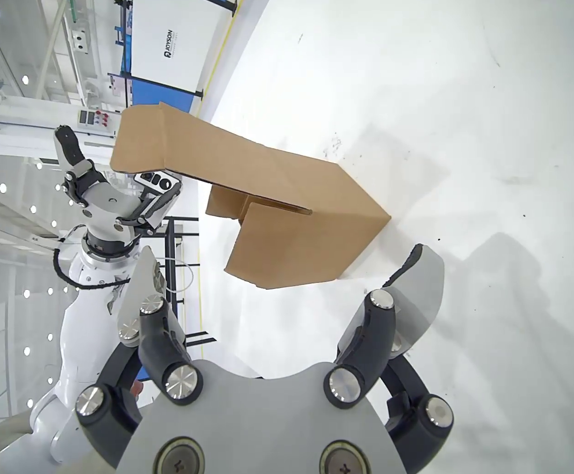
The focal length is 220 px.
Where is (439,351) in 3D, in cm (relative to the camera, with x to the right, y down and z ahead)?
(9.8, 7.4, 14.3)

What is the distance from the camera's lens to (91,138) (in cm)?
288.4

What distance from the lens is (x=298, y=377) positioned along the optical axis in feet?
0.20

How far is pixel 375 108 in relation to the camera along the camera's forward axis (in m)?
0.18

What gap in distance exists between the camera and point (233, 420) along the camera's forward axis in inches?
2.03

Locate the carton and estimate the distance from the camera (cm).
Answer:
(275, 211), 12.9 cm

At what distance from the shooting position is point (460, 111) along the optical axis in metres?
0.13

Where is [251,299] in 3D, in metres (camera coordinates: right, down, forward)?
(-0.071, 0.114, 0.398)

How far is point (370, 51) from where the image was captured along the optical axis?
18.3cm

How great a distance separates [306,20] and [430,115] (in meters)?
0.23

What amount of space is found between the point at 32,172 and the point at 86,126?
1.66 m

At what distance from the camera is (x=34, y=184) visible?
3315 millimetres

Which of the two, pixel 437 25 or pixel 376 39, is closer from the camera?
pixel 437 25

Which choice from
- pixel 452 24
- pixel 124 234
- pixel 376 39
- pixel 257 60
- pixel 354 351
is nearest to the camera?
pixel 354 351

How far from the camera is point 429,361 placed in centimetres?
14.8

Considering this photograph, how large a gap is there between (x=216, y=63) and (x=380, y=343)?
11.157ft

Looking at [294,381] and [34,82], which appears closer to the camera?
[294,381]

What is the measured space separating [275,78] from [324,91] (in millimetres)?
133
